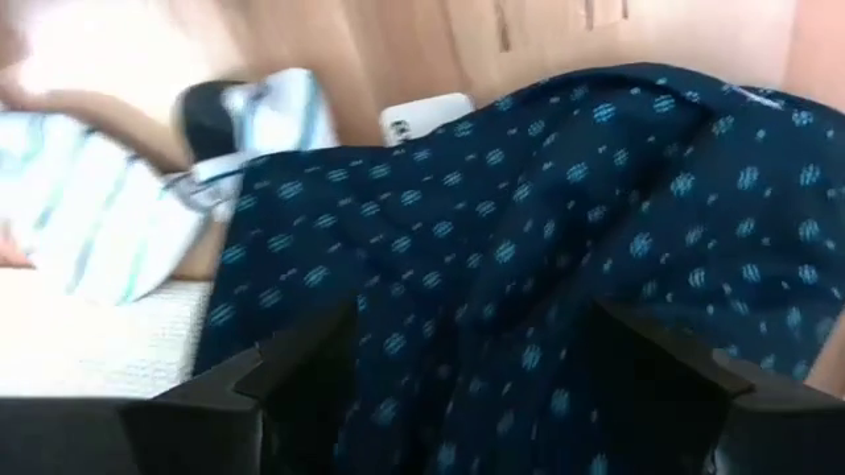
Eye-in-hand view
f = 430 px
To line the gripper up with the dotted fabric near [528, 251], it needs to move 18 mm right.
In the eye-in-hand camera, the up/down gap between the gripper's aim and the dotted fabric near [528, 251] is 11 mm up.
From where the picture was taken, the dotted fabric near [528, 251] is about 120 mm away.
